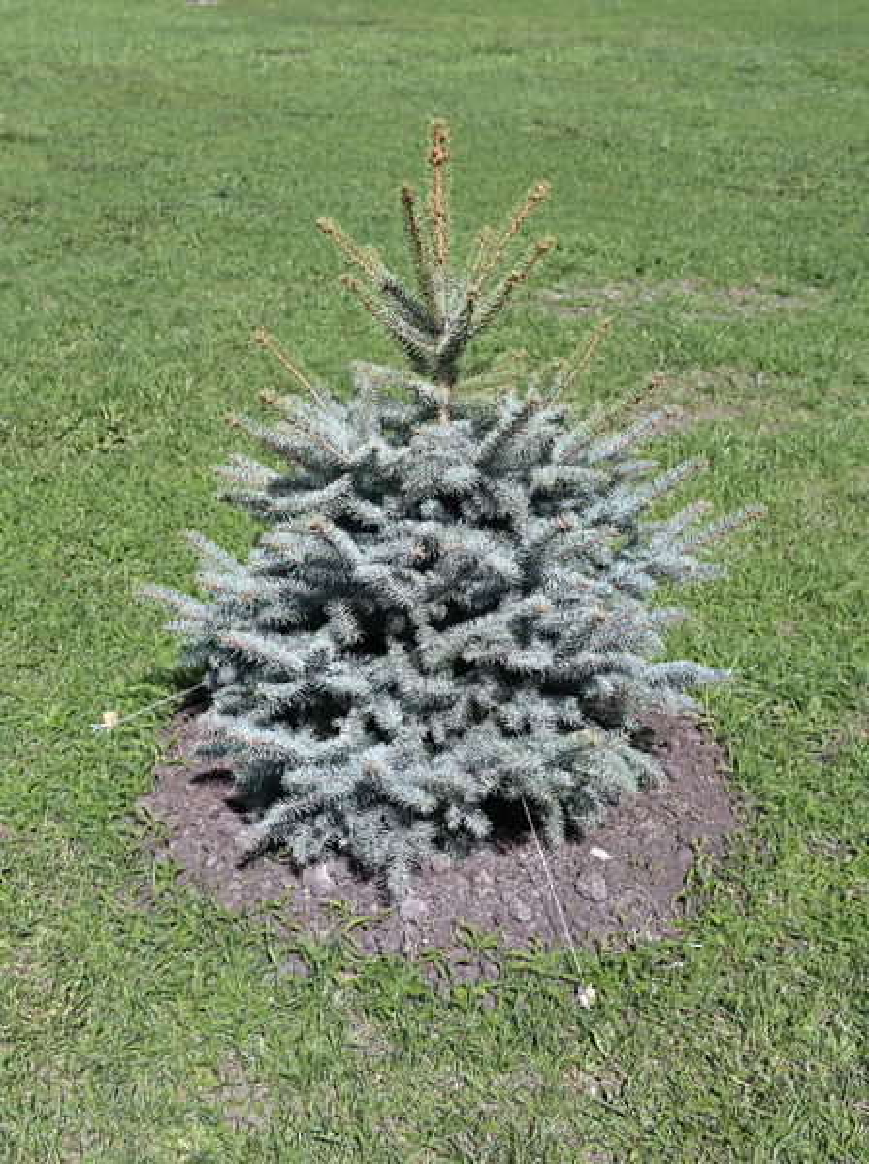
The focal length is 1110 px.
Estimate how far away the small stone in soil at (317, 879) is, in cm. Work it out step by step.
Endpoints: (312, 866), (324, 895)
Physical size ≈ 8.7 cm
Size in the image = √((324 - 312)² + (895 - 866)²) = 31 px
Depth = focal length × physical size / size in the image = 1110 × 8.7 / 31 = 311.5 cm
